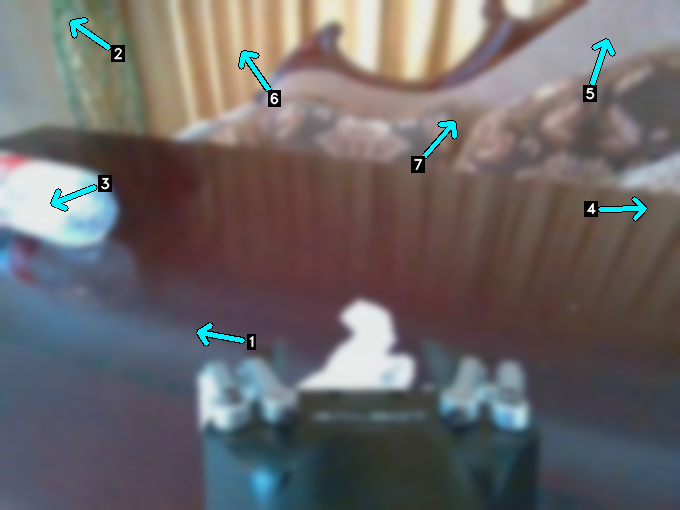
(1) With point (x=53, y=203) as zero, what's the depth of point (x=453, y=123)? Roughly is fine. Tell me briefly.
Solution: About 109 cm further away.
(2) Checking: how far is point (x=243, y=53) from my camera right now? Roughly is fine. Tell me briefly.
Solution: 225 cm.
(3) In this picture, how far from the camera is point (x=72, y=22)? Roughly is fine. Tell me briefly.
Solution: Roughly 163 cm.
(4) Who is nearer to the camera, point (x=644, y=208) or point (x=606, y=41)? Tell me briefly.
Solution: Point (x=644, y=208).
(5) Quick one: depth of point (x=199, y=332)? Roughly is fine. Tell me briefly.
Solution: About 26 cm from the camera.
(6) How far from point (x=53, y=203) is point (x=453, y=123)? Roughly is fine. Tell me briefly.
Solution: ~132 cm
